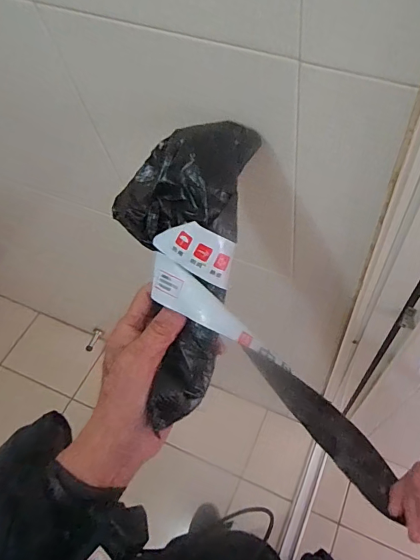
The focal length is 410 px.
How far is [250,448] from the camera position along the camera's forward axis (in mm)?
1360

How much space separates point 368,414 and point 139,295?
563 millimetres

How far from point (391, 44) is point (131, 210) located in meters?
0.233

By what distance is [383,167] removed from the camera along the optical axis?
1.095ft

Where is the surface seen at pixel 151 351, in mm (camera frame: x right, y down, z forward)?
(-44, 56, 337)

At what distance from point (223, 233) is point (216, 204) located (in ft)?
0.078

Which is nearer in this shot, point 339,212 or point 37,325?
point 339,212

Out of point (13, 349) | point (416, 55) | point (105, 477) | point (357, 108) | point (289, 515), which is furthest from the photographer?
point (13, 349)

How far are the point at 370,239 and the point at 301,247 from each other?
10.5 centimetres

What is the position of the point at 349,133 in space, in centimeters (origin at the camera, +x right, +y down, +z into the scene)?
(11.8, -12.4, 32.5)

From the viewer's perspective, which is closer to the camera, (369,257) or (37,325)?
(369,257)

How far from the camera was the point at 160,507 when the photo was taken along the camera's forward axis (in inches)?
52.30

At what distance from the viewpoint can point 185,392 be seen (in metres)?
0.336

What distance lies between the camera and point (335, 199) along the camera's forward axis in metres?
0.398

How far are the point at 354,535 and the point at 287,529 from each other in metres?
0.204

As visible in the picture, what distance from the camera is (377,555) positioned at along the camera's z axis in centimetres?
115.9

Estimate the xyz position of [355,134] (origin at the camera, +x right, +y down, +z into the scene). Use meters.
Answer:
(0.123, -0.123, 0.323)

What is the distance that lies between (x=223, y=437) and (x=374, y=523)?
532 mm

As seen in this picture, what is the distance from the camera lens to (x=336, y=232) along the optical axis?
17.13 inches

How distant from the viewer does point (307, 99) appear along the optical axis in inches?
12.52

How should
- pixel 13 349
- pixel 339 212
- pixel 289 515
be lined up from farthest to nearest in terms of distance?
pixel 13 349 → pixel 289 515 → pixel 339 212

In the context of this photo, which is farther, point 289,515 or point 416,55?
point 289,515

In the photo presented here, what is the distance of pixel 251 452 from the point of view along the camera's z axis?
135.6cm
